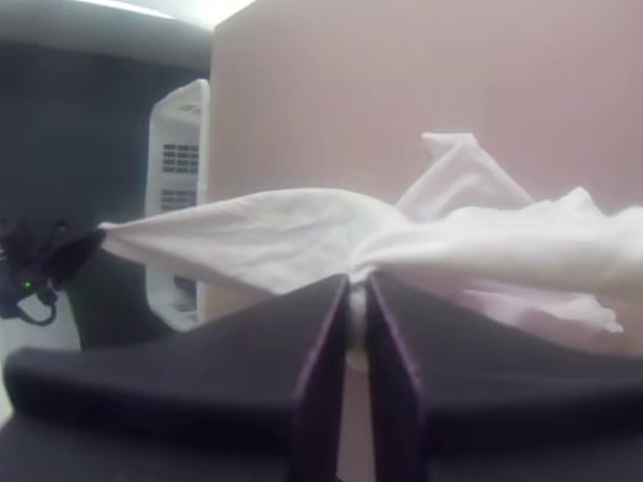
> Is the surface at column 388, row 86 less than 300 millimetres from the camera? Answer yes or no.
no
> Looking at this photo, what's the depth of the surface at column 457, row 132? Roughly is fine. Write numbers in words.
four hundred seventy-six millimetres
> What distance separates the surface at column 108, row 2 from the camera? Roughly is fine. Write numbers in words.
one thousand one hundred nine millimetres
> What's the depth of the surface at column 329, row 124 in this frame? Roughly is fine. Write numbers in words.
six hundred forty-three millimetres
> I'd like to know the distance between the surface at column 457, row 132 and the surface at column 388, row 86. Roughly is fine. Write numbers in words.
one hundred nineteen millimetres
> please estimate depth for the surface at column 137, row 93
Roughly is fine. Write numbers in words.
one thousand seven hundred fifty-eight millimetres
